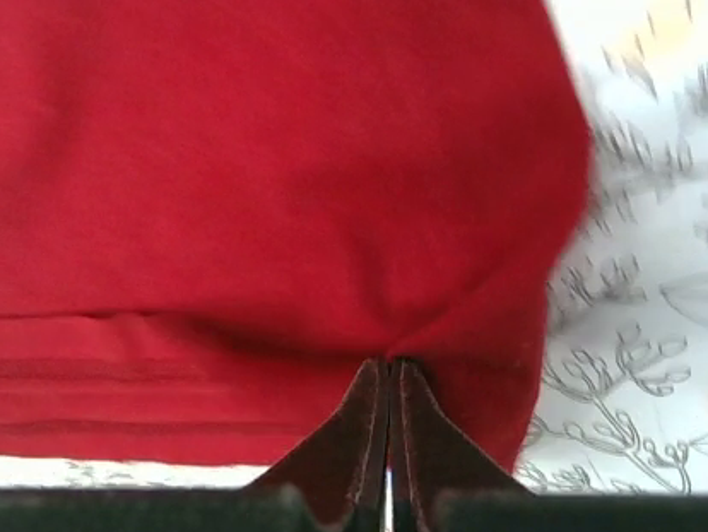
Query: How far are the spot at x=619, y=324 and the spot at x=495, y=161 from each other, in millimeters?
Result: I'd say 46 mm.
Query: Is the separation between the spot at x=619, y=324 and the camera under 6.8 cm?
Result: Nope.
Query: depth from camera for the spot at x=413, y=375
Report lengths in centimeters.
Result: That's 12.8 cm.
